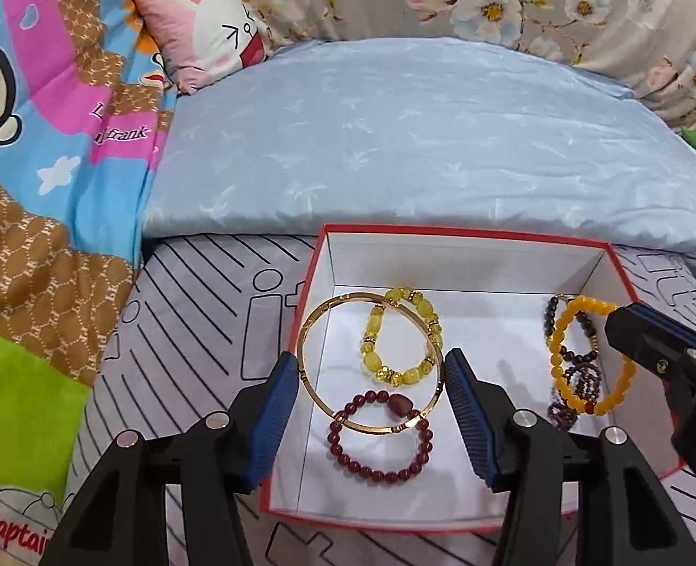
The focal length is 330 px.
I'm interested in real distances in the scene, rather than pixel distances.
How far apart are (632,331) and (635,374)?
0.349 feet

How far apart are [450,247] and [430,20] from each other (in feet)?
2.938

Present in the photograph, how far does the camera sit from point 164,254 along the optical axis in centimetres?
30.8

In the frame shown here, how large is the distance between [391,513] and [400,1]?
41.87 inches

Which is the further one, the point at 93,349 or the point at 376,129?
the point at 376,129

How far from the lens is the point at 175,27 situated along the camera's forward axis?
0.485m

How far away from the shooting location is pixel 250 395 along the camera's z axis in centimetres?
8.9

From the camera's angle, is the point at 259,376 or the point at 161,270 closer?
the point at 259,376

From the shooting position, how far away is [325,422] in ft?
0.644

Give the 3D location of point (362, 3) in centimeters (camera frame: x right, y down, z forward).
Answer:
(2.6, -79.0, 67.9)

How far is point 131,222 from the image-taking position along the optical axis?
29.3 centimetres

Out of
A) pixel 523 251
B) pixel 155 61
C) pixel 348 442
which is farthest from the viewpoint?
pixel 155 61

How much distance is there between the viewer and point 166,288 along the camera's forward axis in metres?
0.278

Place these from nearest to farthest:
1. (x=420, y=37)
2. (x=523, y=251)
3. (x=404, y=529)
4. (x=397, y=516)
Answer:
1. (x=404, y=529)
2. (x=397, y=516)
3. (x=523, y=251)
4. (x=420, y=37)

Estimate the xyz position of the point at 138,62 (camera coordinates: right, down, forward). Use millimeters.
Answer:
(-446, -446, 456)

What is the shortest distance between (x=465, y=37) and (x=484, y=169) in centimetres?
77.0

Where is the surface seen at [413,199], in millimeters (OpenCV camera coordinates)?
(59, -76, 286)

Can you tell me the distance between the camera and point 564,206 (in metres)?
0.271

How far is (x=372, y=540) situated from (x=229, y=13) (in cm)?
98.2

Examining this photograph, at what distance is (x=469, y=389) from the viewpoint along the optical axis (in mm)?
91

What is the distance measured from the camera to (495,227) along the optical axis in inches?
10.64

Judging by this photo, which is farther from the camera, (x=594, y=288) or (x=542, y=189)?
(x=542, y=189)

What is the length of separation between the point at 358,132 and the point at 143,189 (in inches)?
10.74
